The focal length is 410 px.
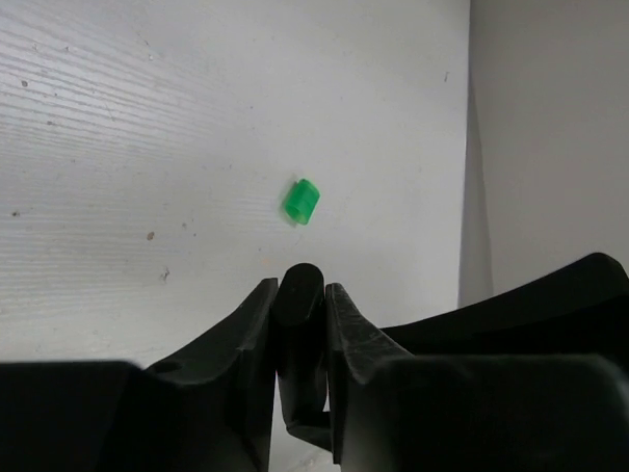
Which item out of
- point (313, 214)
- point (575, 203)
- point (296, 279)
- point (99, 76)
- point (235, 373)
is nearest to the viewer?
point (235, 373)

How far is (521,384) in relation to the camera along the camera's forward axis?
33 mm

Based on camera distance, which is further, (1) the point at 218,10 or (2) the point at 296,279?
(1) the point at 218,10

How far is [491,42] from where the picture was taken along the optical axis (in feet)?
2.521

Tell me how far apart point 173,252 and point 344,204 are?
198 mm

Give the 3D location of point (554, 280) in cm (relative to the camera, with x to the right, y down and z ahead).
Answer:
(8.8, 1.6, 14.7)

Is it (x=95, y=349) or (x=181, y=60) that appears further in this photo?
(x=181, y=60)

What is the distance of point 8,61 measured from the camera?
19.0cm

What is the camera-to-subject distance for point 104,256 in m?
0.226

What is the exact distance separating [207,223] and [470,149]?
1.939ft

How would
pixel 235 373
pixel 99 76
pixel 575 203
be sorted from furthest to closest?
pixel 575 203
pixel 99 76
pixel 235 373

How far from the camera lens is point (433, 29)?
22.69 inches

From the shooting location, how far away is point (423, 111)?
22.01 inches

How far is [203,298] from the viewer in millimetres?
279

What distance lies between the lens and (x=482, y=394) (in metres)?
0.032

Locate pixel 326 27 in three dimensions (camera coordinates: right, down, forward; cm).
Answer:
(1.2, -19.4, 38.0)

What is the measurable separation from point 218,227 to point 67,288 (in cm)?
10.5

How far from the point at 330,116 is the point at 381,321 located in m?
0.243

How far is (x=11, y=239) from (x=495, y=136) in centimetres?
77.0

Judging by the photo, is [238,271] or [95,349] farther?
[238,271]

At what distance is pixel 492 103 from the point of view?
764mm

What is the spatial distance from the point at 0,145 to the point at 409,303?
464 millimetres

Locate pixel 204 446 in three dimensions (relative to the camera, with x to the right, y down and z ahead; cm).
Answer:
(-1.5, 2.8, 5.4)
